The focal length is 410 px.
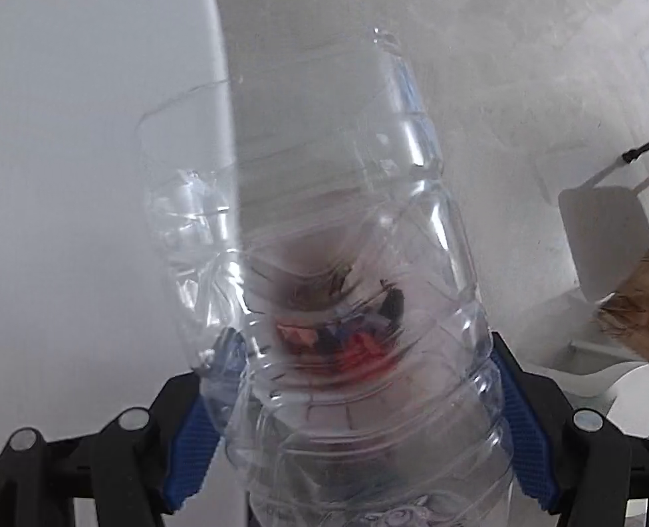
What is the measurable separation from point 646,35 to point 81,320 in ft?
6.361

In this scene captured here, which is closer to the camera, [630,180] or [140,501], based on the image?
[140,501]

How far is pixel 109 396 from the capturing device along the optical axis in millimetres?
140

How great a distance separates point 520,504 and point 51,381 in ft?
3.582

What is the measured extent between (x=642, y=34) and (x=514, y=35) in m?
0.728

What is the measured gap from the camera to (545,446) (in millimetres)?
69

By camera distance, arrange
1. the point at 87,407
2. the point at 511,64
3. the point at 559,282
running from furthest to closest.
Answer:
the point at 511,64 → the point at 559,282 → the point at 87,407

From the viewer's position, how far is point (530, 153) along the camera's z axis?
0.964 m

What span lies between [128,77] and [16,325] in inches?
4.86

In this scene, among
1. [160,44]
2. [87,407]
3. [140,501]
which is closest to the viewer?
[140,501]

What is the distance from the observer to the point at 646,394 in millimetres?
449

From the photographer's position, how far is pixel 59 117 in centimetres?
15.8

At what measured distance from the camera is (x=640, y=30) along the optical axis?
1.090m

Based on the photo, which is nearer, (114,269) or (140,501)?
(140,501)

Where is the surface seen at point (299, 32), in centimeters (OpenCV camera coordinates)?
(-7.9, -63.0, 99.7)

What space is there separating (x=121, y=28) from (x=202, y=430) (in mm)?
191

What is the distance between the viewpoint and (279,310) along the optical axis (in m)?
0.110

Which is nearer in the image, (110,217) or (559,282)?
(110,217)

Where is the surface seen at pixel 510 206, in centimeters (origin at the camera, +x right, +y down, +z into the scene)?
(46.1, -14.0, 93.7)

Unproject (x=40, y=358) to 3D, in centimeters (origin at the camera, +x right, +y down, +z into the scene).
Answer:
(-12.2, 4.2, 14.1)

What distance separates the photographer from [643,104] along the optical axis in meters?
1.022

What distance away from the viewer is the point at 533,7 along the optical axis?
1.060m

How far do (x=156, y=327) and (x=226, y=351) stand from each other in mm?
50
